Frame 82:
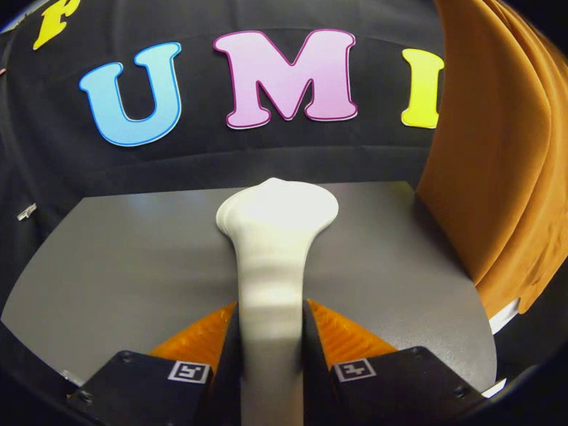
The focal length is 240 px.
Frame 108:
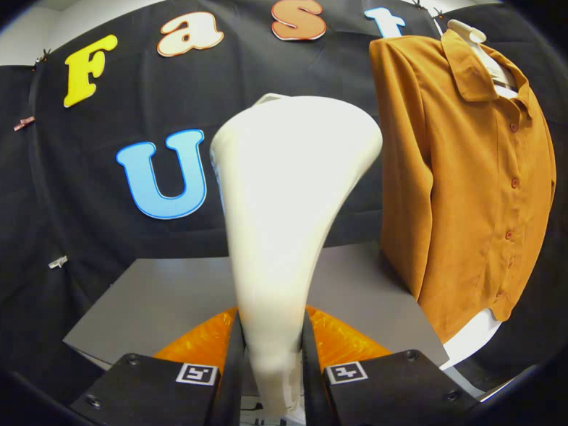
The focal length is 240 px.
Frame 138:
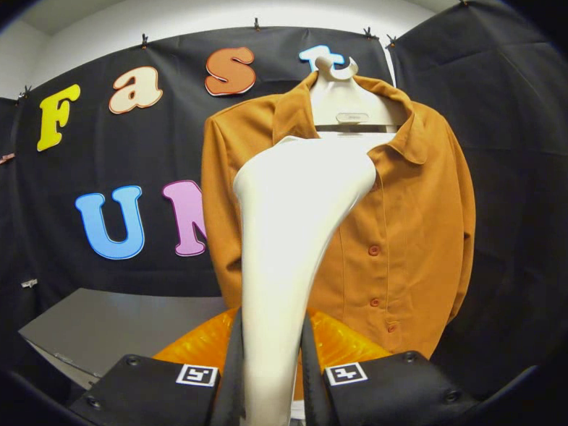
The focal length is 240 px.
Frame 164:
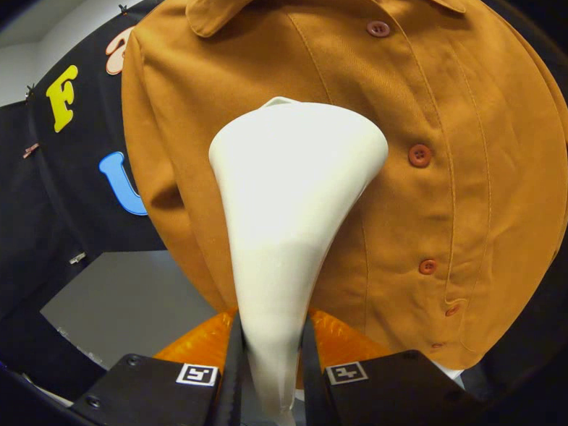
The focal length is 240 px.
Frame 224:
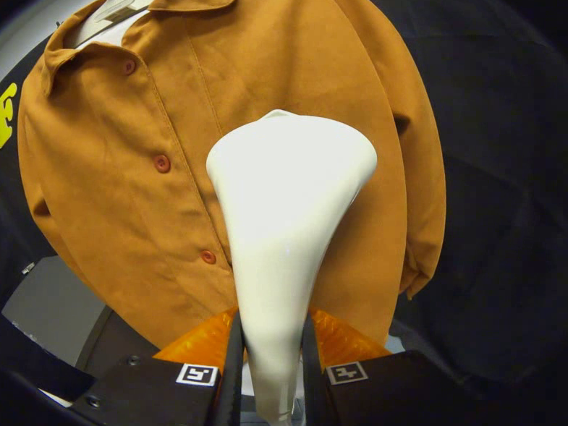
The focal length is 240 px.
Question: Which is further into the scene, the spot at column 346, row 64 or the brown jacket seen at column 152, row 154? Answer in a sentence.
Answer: The brown jacket seen at column 152, row 154, it's more distant.

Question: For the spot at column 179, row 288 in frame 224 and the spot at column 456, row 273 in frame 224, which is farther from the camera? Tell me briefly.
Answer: It's the spot at column 456, row 273 in frame 224.

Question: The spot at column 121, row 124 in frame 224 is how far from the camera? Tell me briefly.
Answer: Estimated at 5.6 inches.

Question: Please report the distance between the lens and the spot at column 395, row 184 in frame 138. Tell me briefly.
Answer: Roughly 11.8 inches from the viewpoint.

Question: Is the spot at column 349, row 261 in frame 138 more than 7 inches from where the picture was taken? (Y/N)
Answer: Y

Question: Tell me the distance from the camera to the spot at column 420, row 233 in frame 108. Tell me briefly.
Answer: Roughly 10.0 inches from the viewpoint.

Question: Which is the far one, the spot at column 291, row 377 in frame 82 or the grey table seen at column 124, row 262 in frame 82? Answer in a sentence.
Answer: The grey table seen at column 124, row 262 in frame 82 is the farther one.

